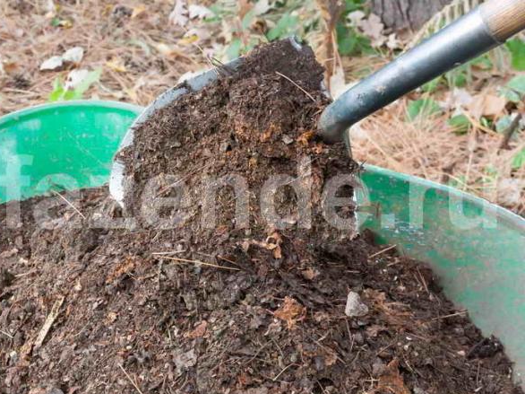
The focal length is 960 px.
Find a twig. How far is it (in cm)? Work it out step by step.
Position in the image: (198, 263)
Edge pixels: (157, 256), (241, 269)
Span in pixels = sqrt((241 - 157)^2 + (269 - 256)^2) = 85 px
Real span: about 8.7 cm
Distance from the camera = focal length * real span / span in pixels = 960 * 8.7 / 85 = 98.3 cm
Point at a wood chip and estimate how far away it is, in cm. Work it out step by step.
Position in the image: (48, 322)
Edge pixels: (34, 349), (63, 295)
Span in pixels = sqrt((63 - 34)^2 + (349 - 295)^2) = 61 px
Real span: about 6.3 cm
Distance from the camera = focal length * real span / span in pixels = 960 * 6.3 / 61 = 99.1 cm
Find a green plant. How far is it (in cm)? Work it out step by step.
Position in the image: (74, 91)
Edge pixels: (47, 98), (101, 74)
Span in pixels = sqrt((101 - 47)^2 + (98 - 74)^2) = 59 px
Real span: about 9.8 cm
Distance from the camera = focal length * real span / span in pixels = 960 * 9.8 / 59 = 159.5 cm
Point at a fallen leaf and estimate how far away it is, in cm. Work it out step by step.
Position in the image: (486, 106)
Edge pixels: (468, 108), (505, 103)
Span in pixels = sqrt((505 - 468)^2 + (108 - 103)^2) = 37 px
Real span: about 5.9 cm
Distance from the camera = focal length * real span / span in pixels = 960 * 5.9 / 37 = 153.1 cm
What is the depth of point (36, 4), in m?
1.860
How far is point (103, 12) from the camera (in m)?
1.838
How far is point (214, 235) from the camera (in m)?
0.995
